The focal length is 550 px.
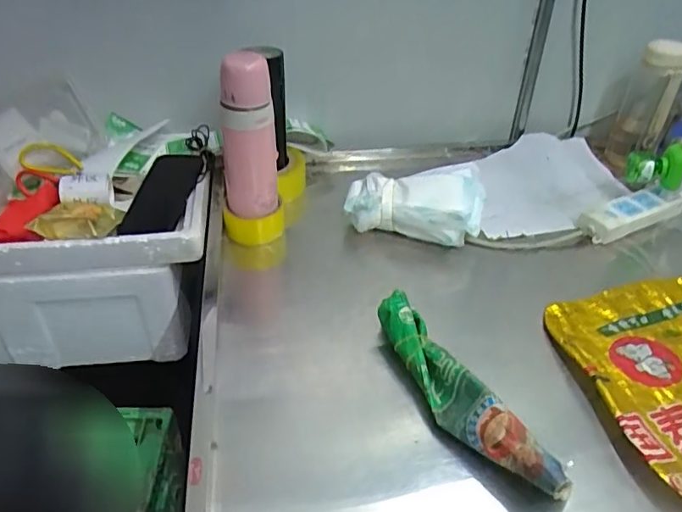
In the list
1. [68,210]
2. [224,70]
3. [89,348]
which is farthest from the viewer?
[89,348]

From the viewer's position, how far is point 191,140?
2.908ft

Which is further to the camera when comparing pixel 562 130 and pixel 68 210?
pixel 562 130

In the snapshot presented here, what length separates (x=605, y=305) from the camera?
27.04 inches

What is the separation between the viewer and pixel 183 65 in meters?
0.618

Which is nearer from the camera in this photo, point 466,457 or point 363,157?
point 466,457

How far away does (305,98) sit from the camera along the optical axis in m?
0.997

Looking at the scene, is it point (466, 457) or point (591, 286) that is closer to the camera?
point (466, 457)

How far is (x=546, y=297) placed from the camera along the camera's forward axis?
27.65 inches

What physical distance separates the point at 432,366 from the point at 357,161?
458 millimetres

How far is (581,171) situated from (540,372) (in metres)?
0.423

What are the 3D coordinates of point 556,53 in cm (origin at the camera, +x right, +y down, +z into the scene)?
(36.3, -34.2, 94.9)

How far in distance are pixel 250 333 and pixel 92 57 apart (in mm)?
477

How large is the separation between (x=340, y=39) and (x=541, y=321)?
1.554ft

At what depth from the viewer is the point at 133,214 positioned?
30.62 inches

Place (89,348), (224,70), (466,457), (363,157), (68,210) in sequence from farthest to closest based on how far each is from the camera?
(363,157)
(89,348)
(68,210)
(224,70)
(466,457)

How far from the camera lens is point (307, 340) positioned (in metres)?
0.943

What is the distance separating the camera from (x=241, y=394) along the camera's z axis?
101.8 cm

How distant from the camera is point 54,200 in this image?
0.770 m

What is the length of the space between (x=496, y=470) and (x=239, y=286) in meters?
0.459

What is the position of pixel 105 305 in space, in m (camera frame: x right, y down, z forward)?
(-0.325, 0.068, 0.755)

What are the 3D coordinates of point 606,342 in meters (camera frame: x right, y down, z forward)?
(0.303, 0.098, 0.643)

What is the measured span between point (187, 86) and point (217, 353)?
17.64 inches
